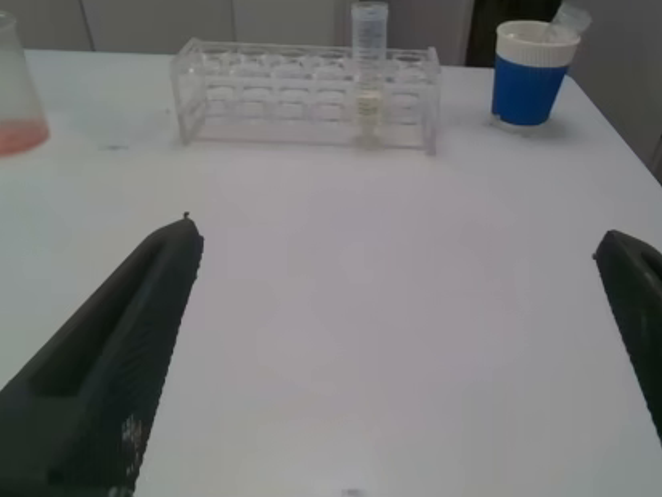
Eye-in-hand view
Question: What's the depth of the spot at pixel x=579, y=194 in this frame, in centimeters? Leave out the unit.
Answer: 43.2

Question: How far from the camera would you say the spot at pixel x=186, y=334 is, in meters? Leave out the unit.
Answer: 0.310

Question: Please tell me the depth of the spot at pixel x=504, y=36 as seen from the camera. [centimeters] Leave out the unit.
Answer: 48.0

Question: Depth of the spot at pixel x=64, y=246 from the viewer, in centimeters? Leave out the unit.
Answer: 37.5

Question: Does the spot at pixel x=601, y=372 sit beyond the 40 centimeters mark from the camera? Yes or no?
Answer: no

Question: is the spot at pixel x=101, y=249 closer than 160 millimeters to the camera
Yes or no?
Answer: no

